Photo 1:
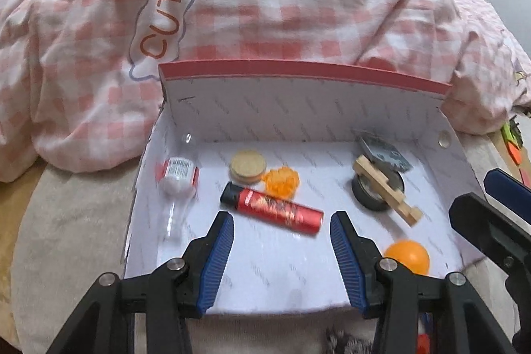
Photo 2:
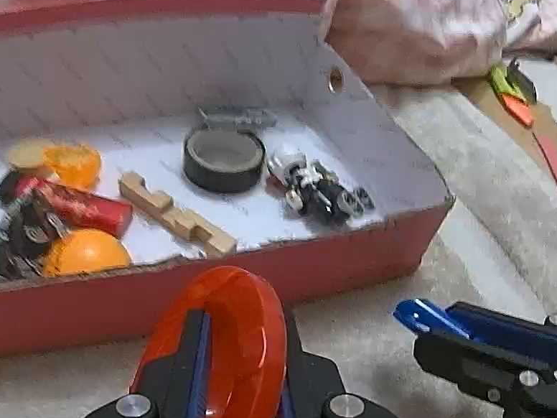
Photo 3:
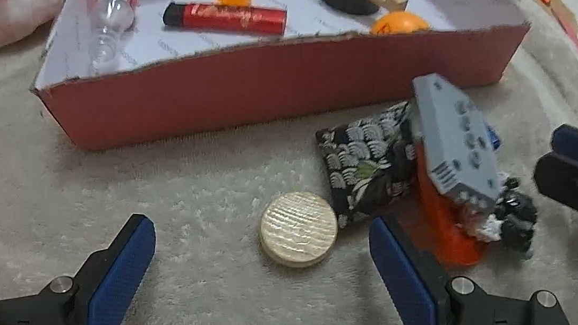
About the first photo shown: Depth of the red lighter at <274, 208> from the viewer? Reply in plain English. Looking through the camera, the red lighter at <274, 208> is about 7.3 inches away.
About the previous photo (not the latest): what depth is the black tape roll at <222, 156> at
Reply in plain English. The distance from the camera to the black tape roll at <222, 156> is 10.0 inches.
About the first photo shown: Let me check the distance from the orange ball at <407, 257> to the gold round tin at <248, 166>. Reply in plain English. The straight-line distance between the orange ball at <407, 257> and the gold round tin at <248, 166> is 5.8 inches.
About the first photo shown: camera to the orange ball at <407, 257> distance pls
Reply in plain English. The orange ball at <407, 257> appears at a camera distance of 5.6 inches.
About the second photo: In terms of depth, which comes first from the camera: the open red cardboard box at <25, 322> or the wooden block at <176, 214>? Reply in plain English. When the open red cardboard box at <25, 322> and the wooden block at <176, 214> are compared by distance to the camera, the closer is the open red cardboard box.
